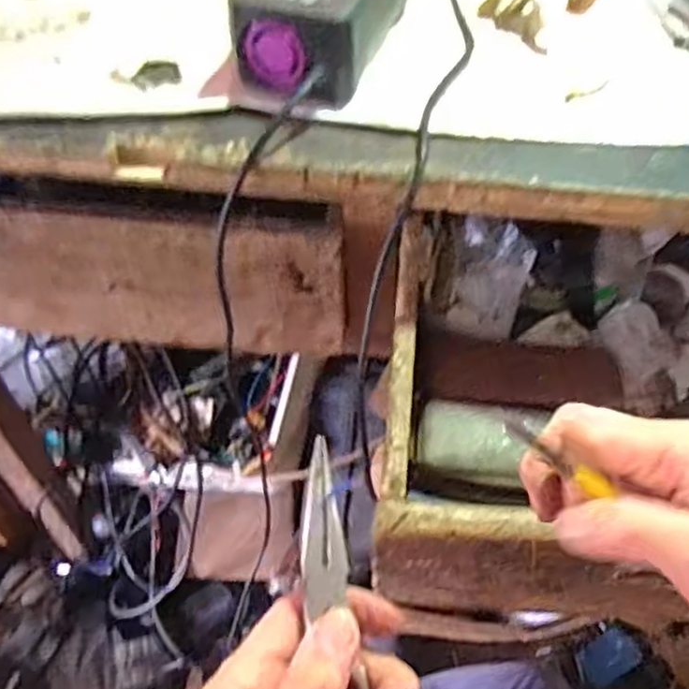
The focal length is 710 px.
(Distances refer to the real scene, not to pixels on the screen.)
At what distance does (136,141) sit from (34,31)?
156 millimetres

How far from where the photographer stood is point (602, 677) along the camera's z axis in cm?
98.7

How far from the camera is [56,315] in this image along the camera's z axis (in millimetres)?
585

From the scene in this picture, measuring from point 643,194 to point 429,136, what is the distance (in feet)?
0.443

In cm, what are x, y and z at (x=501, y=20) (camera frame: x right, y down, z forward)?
(11.7, -24.1, 53.4)

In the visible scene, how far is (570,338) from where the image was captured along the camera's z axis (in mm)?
565

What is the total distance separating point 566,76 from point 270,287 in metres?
0.266

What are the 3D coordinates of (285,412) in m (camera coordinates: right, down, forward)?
(-0.073, 0.085, 0.894)

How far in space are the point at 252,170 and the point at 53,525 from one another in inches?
28.37

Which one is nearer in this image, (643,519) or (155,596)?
(643,519)

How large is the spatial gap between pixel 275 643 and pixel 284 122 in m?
0.307

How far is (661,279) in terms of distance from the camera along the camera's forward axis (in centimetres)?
57.3

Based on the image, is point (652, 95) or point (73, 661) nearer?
point (652, 95)

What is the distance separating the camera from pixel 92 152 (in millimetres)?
448

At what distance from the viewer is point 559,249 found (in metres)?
0.569

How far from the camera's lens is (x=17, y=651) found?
952mm

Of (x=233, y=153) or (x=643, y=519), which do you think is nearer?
(x=643, y=519)

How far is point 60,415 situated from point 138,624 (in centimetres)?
30.9

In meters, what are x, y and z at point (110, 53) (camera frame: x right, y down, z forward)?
(-0.159, -0.198, 0.509)

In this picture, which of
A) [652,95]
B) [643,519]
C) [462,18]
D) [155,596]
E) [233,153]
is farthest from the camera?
[155,596]

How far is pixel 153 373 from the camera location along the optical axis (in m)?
0.931

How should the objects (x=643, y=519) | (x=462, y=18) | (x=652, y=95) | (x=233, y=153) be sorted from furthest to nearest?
(x=462, y=18), (x=652, y=95), (x=233, y=153), (x=643, y=519)

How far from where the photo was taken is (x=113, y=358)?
941mm
